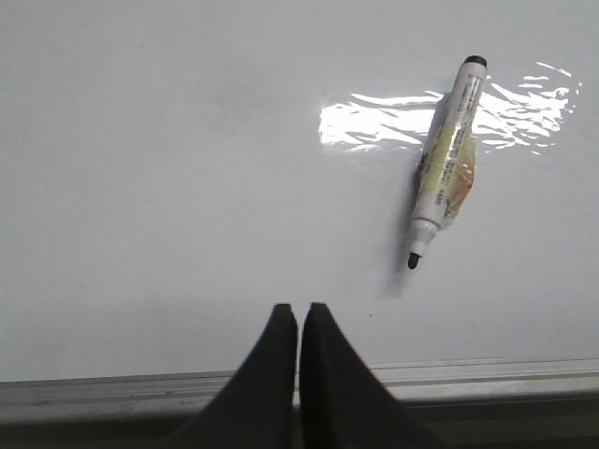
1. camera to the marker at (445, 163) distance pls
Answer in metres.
0.242 metres
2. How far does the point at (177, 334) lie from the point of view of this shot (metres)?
0.239 metres
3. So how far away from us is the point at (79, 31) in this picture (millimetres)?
289 millimetres
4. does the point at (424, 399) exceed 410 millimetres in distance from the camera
no
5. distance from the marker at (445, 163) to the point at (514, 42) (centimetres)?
11.5 centimetres
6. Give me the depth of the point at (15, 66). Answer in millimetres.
280 millimetres
